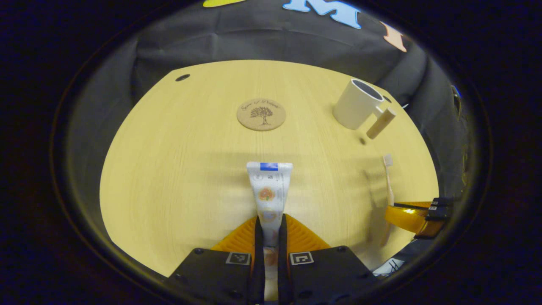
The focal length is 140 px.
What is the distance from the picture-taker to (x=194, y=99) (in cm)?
28.7

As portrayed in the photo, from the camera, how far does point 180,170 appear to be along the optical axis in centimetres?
18.7

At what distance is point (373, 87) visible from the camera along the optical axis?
524 millimetres

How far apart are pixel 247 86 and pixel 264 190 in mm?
342

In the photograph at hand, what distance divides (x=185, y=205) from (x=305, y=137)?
246 mm

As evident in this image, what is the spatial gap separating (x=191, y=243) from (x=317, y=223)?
0.625ft

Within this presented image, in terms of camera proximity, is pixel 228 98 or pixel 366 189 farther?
pixel 228 98

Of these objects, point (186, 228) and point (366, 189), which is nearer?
point (186, 228)

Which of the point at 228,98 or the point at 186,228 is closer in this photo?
the point at 186,228

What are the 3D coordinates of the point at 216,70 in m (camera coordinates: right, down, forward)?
(-0.211, -0.364, 0.391)

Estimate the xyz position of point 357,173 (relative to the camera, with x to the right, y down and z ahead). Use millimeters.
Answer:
(162, 40, 218)

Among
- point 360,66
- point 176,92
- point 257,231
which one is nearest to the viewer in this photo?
point 257,231

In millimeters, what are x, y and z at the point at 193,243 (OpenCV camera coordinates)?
(-112, 144, 129)

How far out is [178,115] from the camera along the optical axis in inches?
9.88

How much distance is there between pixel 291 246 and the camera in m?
0.078

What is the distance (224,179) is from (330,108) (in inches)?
12.27

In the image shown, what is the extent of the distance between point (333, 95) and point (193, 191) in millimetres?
447

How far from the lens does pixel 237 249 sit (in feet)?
0.243

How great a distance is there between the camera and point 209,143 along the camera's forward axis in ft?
0.721

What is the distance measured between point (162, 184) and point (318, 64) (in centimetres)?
88.5

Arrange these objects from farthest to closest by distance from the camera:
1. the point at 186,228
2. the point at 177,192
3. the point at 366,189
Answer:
the point at 366,189, the point at 177,192, the point at 186,228

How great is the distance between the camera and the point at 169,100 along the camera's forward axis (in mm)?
283

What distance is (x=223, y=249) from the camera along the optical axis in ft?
0.233
